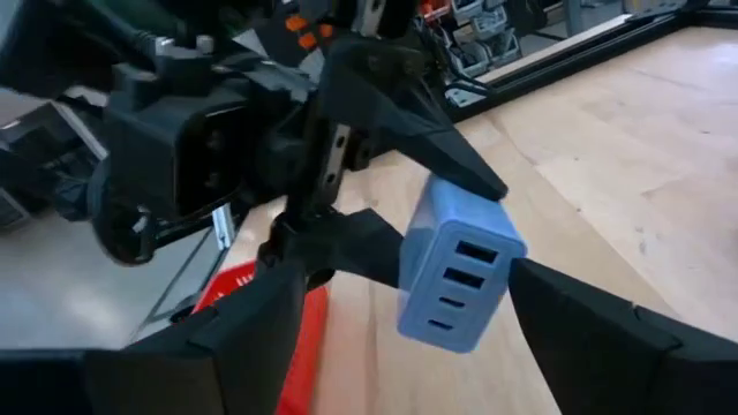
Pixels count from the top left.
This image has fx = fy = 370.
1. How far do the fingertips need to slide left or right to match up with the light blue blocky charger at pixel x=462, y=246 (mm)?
right by 17 mm
